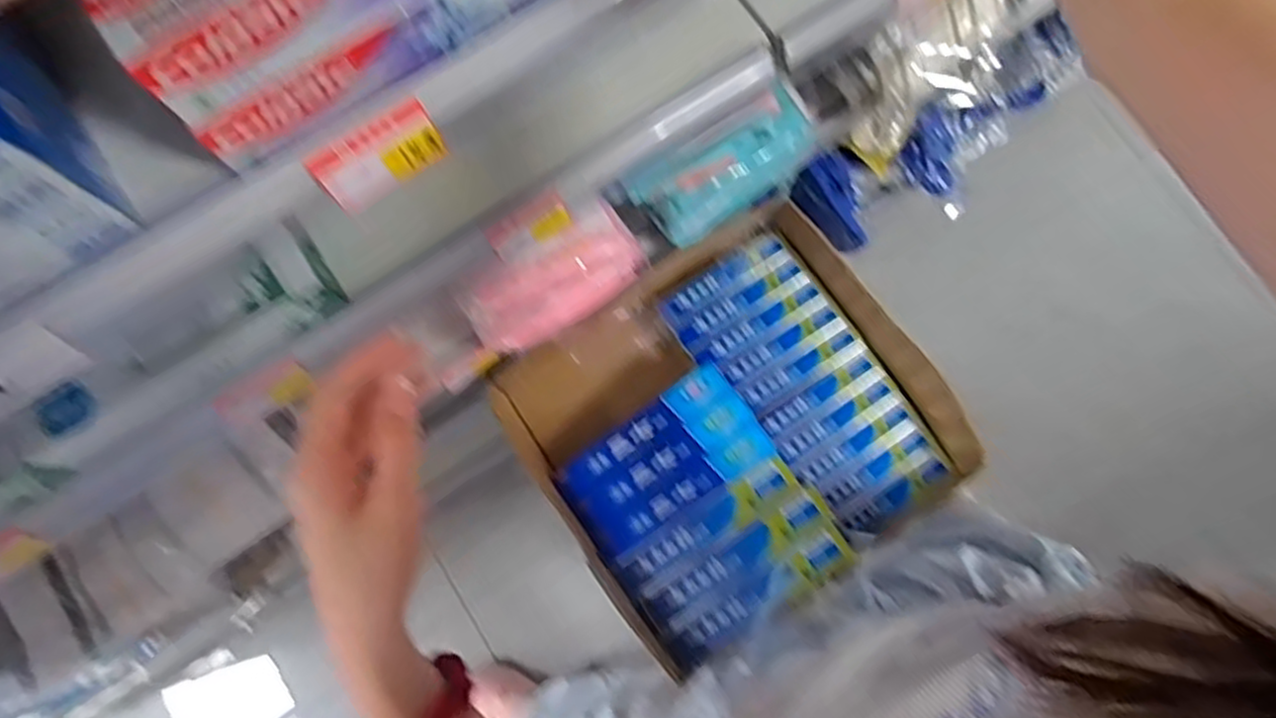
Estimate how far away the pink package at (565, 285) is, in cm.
72.0
